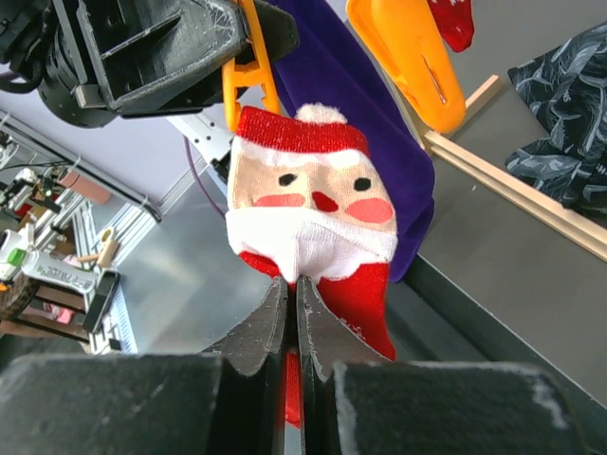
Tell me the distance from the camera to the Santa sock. ~14.5 centimetres
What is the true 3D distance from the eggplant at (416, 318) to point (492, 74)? I can't tell, because I don't see any eggplant.
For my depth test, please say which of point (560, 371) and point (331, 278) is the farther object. point (560, 371)
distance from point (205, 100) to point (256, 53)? ~6.7 centimetres
